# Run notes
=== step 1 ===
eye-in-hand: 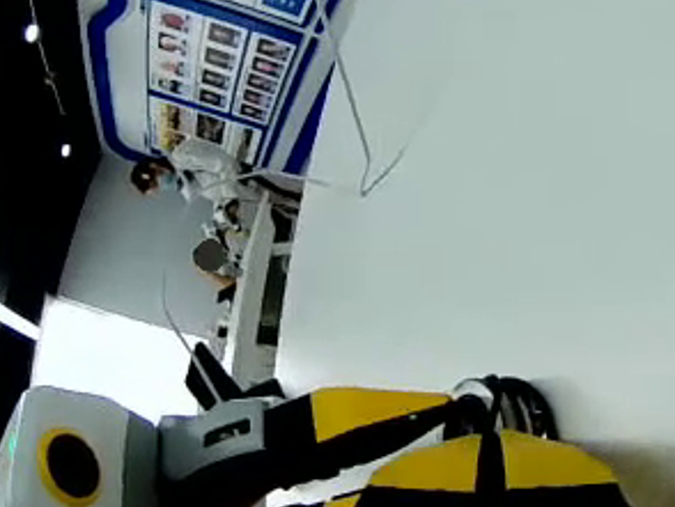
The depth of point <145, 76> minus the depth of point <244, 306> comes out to 4 feet.
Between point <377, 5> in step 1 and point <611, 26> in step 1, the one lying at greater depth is point <377, 5> in step 1.
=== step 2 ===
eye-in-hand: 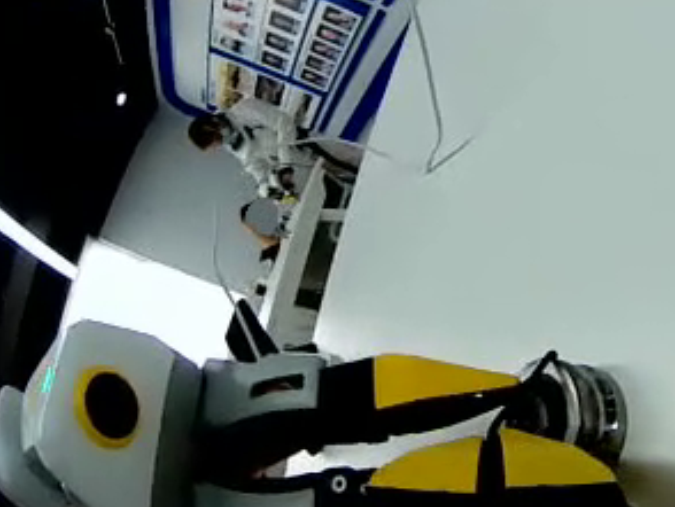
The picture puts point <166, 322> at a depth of 13 feet.
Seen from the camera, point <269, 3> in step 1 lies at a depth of 8 feet.
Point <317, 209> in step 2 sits 7 feet from the camera.
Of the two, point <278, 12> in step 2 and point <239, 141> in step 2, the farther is point <278, 12> in step 2.
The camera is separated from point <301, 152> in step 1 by 13 feet.
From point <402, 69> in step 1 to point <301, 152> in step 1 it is 12 feet.
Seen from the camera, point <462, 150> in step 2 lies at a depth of 1 foot.
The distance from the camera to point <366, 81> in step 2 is 11 feet.
